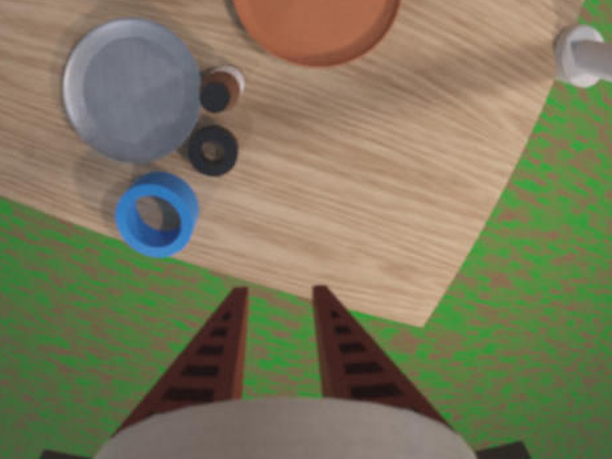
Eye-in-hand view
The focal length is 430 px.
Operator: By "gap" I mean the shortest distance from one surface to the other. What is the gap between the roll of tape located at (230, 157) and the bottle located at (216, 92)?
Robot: 3.6 cm.
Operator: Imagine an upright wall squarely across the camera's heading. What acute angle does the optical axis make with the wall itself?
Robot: 28 degrees.
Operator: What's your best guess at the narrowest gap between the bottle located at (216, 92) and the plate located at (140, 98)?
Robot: 0.8 cm.
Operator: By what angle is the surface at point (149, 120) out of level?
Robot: 0 degrees.
